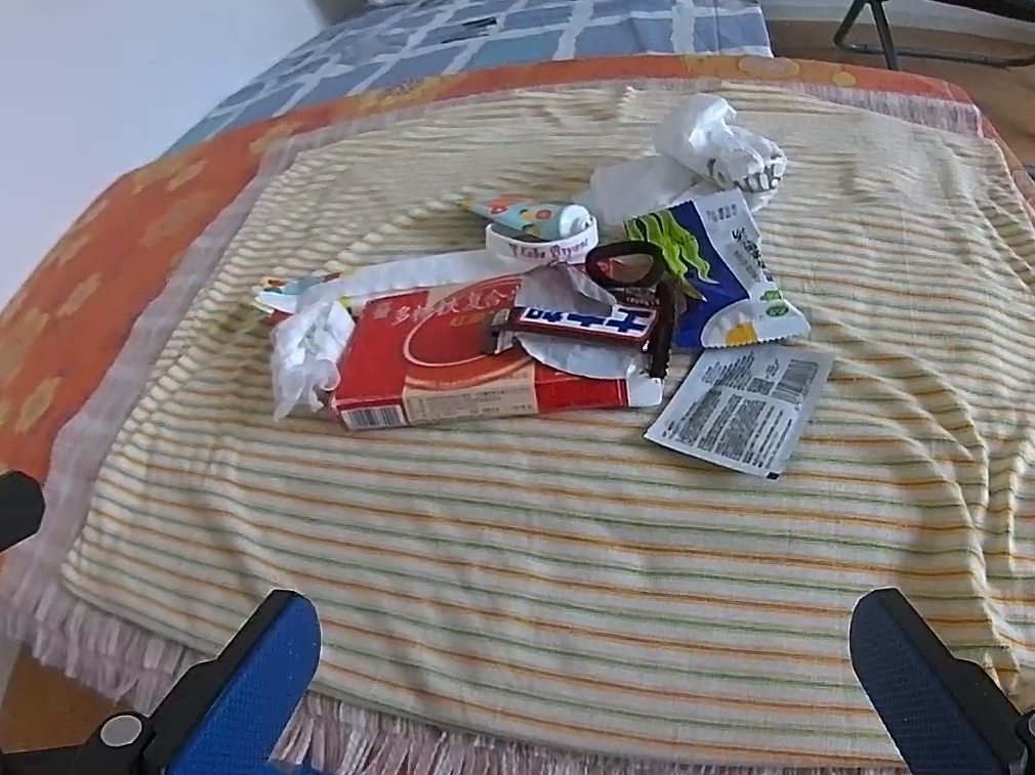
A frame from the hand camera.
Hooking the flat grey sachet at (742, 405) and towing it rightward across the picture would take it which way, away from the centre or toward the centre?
away from the centre
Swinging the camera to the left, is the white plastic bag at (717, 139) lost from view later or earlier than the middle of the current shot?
earlier
